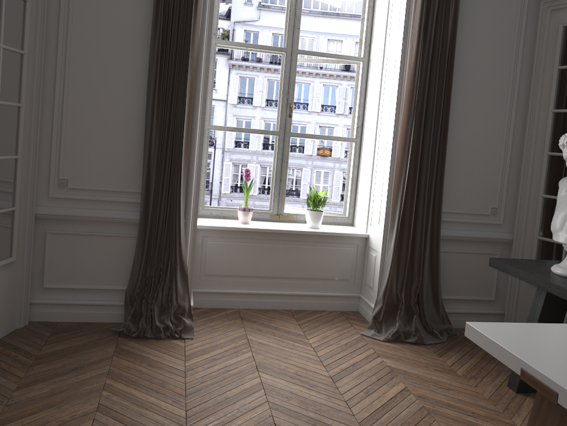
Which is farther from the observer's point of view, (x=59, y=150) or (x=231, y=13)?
(x=231, y=13)

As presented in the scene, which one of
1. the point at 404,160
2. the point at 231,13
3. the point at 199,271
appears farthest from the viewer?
the point at 231,13

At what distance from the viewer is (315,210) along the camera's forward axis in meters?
4.51

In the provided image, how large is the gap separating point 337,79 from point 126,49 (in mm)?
4334

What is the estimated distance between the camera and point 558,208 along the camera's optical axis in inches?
130

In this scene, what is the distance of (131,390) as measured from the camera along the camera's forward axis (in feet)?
9.48

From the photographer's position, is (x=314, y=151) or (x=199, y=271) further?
(x=314, y=151)

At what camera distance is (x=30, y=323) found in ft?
12.0

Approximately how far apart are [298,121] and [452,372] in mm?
4690

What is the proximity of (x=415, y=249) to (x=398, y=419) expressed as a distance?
5.07 feet

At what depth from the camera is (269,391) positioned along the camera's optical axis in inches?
119

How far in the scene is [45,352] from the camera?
3.25m

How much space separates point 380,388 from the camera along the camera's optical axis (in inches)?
126

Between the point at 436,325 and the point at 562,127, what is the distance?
5.94 feet

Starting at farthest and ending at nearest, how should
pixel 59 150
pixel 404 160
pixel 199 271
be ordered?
pixel 199 271 > pixel 404 160 > pixel 59 150

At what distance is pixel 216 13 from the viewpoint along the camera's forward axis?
14.0ft

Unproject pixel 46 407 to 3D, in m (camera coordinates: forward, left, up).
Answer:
(2.65, 1.18, -0.97)

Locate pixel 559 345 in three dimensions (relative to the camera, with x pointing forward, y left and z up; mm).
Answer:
(2000, -1043, -496)

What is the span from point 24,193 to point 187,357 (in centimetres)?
153

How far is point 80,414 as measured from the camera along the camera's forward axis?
2620 millimetres

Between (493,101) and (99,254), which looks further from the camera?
(493,101)

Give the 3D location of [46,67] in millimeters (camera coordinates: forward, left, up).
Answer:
(3489, 1640, 1006)

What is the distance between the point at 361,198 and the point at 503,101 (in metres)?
1.43
